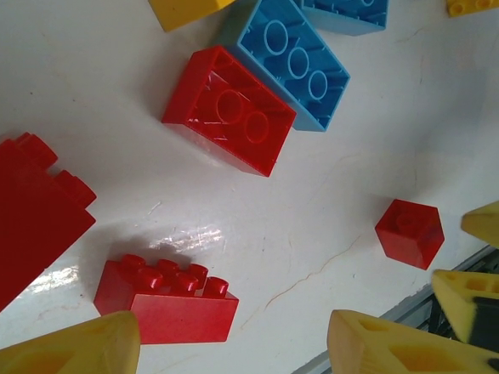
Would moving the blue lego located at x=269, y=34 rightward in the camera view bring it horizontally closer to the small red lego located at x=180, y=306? No
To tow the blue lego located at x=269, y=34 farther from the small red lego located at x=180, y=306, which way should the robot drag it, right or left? Right
